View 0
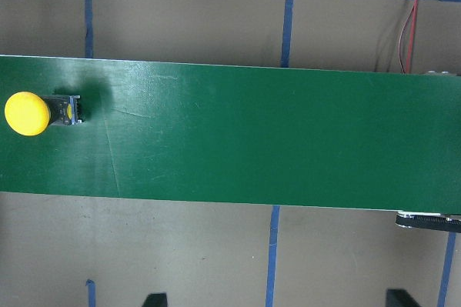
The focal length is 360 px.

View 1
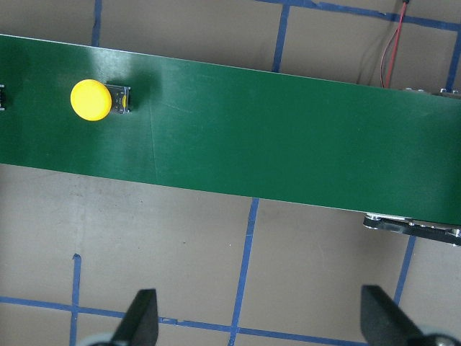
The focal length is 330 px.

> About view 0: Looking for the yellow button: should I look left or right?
Left
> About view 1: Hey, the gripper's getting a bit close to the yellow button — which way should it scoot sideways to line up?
Left
